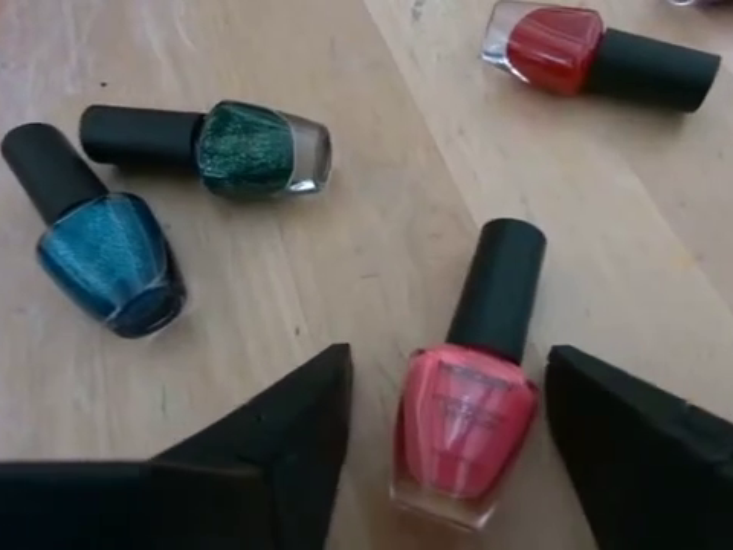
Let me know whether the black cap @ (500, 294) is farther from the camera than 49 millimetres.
yes

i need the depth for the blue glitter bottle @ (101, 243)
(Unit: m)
0.103 metres, roughly.

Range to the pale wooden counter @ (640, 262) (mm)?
It's roughly 98 millimetres from the lens.

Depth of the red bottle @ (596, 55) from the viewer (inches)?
4.7 inches or so.

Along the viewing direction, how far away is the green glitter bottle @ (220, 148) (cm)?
About 11.2 centimetres from the camera.

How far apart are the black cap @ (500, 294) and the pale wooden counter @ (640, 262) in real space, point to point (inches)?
~1.3 inches

